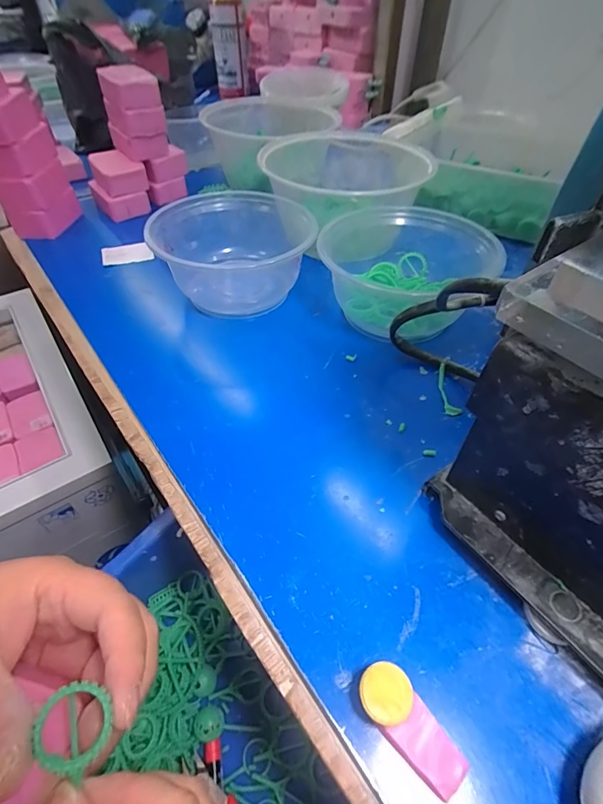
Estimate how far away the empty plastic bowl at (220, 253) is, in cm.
35.0
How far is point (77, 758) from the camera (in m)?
0.129
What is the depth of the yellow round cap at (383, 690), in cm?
15.7
